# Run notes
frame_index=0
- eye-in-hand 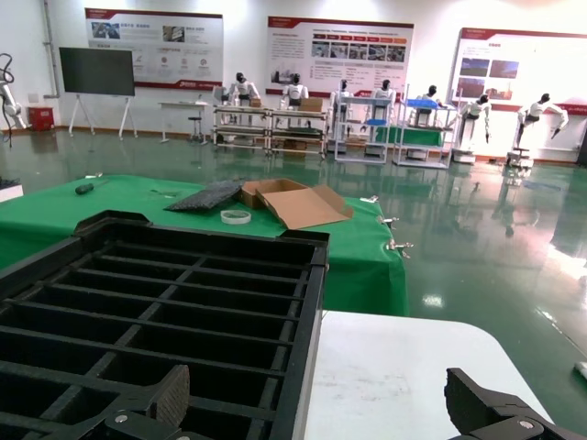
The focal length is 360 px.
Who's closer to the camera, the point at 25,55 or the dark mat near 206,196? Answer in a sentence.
Between the point at 25,55 and the dark mat near 206,196, the one that comes first in depth is the dark mat near 206,196.
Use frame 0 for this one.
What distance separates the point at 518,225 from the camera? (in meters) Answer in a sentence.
The range from the camera to the point at 518,225 is 3.76 m.
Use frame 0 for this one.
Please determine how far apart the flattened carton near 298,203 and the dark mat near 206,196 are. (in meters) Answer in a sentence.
The vector from the flattened carton near 298,203 to the dark mat near 206,196 has a length of 0.32 m.
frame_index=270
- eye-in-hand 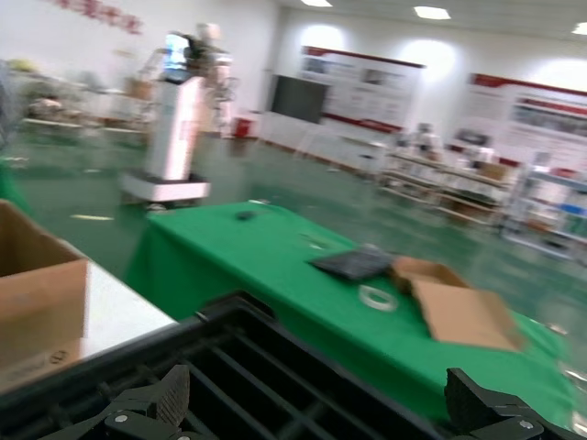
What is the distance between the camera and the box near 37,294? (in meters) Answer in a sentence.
The distance between the lens and the box near 37,294 is 0.41 m.
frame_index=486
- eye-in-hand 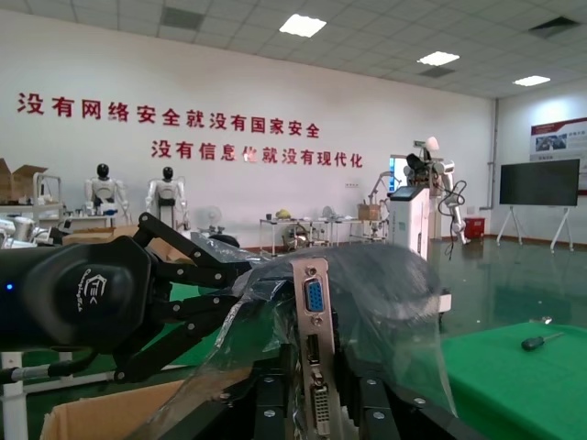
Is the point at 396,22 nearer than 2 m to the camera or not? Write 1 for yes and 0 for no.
0
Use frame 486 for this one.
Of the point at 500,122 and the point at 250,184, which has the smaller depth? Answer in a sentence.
Weighing the point at 500,122 against the point at 250,184 for camera distance, the nearer is the point at 250,184.
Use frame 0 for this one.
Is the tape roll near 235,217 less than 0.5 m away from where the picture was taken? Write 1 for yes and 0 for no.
0
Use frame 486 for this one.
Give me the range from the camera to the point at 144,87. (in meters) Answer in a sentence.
Seen from the camera, the point at 144,87 lies at a depth of 6.28 m.
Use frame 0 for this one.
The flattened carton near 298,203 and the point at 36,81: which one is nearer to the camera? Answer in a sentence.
Of the flattened carton near 298,203 and the point at 36,81, the one in front from the camera's view is the flattened carton near 298,203.
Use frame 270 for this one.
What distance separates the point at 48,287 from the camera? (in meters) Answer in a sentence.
The z-distance from the camera to the point at 48,287 is 0.41 m.
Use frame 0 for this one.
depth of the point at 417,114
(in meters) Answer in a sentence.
The point at 417,114 sits 5.98 m from the camera.
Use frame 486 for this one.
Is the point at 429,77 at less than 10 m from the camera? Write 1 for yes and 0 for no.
1
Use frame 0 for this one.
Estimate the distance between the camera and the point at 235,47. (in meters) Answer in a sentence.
The camera sees the point at 235,47 at a depth of 6.87 m.
